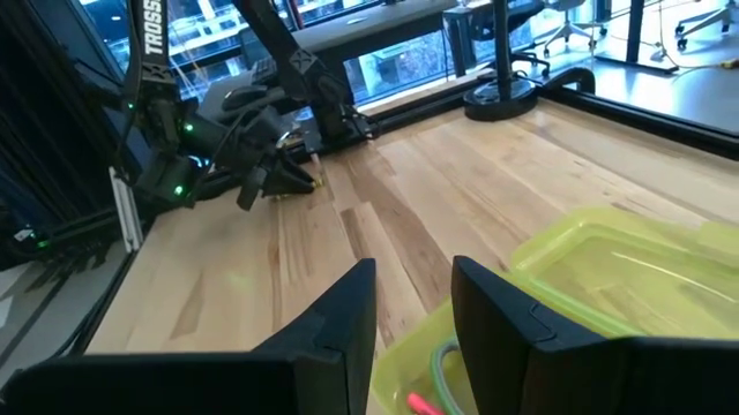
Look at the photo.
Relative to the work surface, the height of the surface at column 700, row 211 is 0.000 m.
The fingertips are 0.185 m off the work surface.
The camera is 0.260 m above the work surface.
